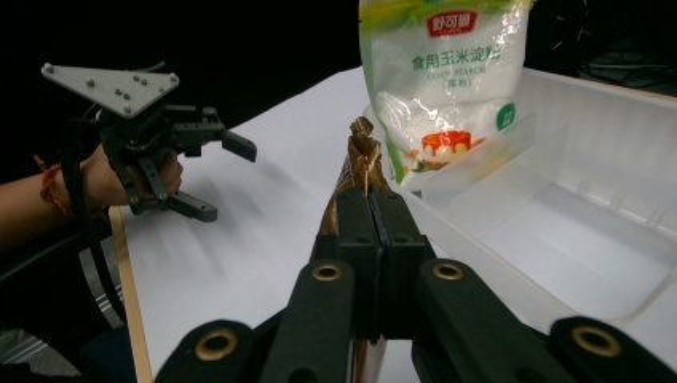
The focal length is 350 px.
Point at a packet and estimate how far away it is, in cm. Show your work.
Position in the image: (443, 47)
Edges: (369, 95), (511, 95)
Span in the image = 511 − 369 = 142 px
True span ≈ 11.7 cm
Depth = focal length × true span ÷ span in the image = 350 × 11.7 ÷ 142 = 28.8 cm
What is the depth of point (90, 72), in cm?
28.3
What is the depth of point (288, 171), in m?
0.424
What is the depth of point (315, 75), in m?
1.336
